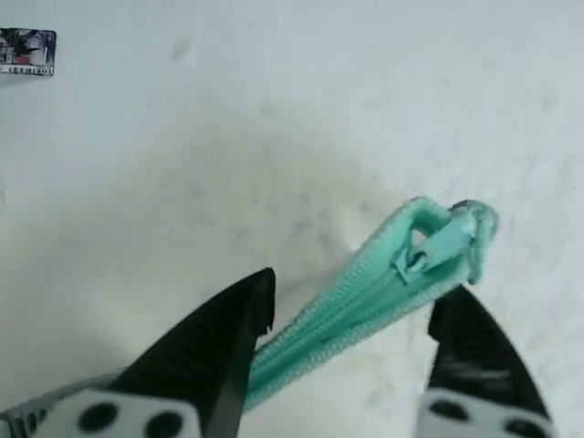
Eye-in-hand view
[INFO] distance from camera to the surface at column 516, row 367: 3.5 in
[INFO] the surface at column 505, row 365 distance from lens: 3.6 in
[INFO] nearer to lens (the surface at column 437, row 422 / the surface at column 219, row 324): the surface at column 437, row 422
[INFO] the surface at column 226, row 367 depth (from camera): 3.6 in
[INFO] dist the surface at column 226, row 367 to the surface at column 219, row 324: 0.6 in
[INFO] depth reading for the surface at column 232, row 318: 4.2 in
